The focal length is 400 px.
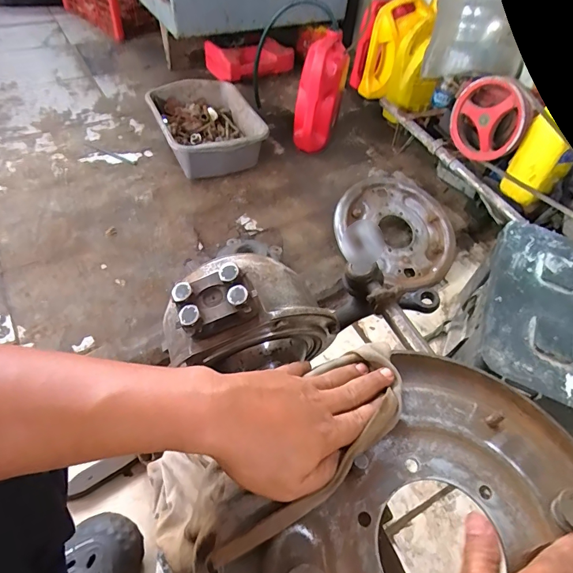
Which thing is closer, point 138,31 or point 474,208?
point 474,208

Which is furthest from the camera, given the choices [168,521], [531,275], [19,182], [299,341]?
[19,182]

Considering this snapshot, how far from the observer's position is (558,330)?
0.595 m

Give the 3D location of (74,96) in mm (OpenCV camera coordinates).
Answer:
(-646, -578, 1212)

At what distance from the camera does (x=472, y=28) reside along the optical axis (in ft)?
2.908

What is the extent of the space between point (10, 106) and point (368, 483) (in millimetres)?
1313

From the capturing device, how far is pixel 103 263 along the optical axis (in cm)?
86.2

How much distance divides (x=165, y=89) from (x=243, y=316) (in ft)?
3.004

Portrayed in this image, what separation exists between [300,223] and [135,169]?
438 millimetres

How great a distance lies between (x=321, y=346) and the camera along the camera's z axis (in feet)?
1.497

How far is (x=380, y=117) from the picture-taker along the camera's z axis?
127.6 centimetres

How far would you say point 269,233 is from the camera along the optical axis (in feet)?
3.147

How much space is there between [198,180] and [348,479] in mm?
878

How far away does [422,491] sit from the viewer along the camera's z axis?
648 mm

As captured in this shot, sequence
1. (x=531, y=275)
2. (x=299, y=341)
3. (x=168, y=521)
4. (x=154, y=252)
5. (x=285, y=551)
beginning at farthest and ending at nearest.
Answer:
(x=154, y=252) > (x=531, y=275) > (x=168, y=521) > (x=299, y=341) > (x=285, y=551)

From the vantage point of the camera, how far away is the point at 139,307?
0.788 m

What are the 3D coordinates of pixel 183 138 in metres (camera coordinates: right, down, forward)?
(-0.267, -0.383, 1.028)

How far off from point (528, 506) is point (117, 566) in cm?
47.8

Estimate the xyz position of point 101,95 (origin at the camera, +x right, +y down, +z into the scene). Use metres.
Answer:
(-0.553, -0.569, 1.189)

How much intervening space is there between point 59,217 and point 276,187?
20.64 inches

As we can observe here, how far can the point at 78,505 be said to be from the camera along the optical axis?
1.916ft

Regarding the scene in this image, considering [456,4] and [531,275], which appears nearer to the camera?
[531,275]

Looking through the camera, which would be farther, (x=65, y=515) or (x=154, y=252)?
(x=154, y=252)
